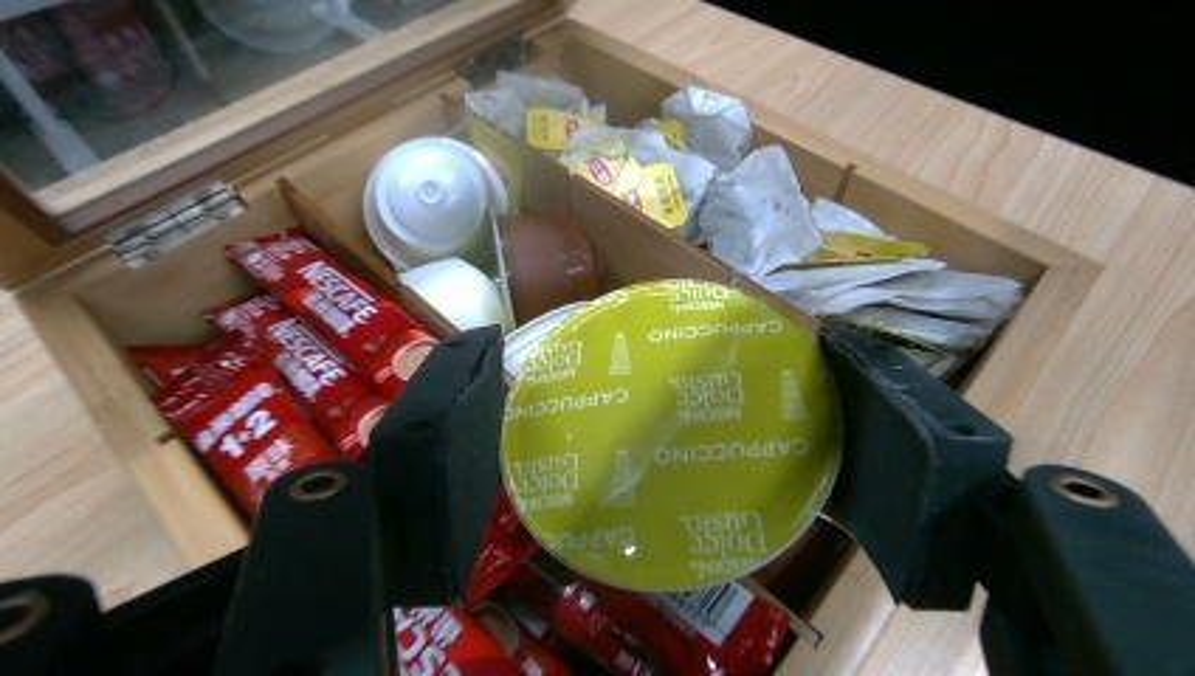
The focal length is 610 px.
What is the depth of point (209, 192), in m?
0.194
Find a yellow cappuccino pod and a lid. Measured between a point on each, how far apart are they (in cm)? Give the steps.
Yellow cappuccino pod: pixel (675, 421), depth: about 7.9 cm
Lid: pixel (114, 156), depth: about 17.6 cm
Offset across the image: about 16.3 cm
Depth offset = 17.6 - 7.9 = 9.7 cm
Distance = sqrt(offset across the image^2 + depth offset^2) = sqrt(16.3^2 + 9.7^2) = 19.0 cm
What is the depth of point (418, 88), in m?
0.230
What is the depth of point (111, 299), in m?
0.183
